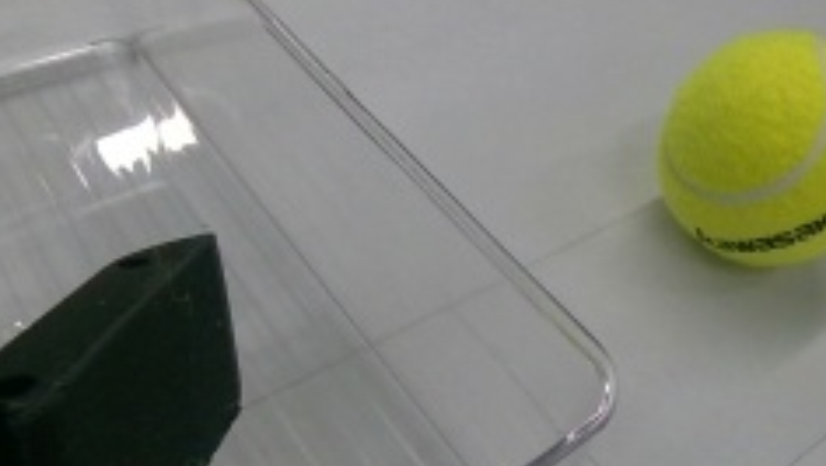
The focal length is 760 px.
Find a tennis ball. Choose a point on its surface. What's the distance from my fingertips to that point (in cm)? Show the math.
Where the fingertips would meet: at (544, 307), depth ≈ 10.8 cm
Tennis ball: at (782, 138), depth ≈ 19.4 cm
Ahead = object depth - fingertip depth = 19.4 - 10.8 = 8.6 cm
Right of the fingertips ≈ 6.5 cm
Down from the fingertips ≈ -4.7 cm
Straight-line distance = √(ahead² + right² + down²) = √(8.6² + 6.5² + (-4.7)²) = 11.8 cm
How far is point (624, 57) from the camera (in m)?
0.306
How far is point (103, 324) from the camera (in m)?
0.073
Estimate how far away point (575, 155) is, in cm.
26.4
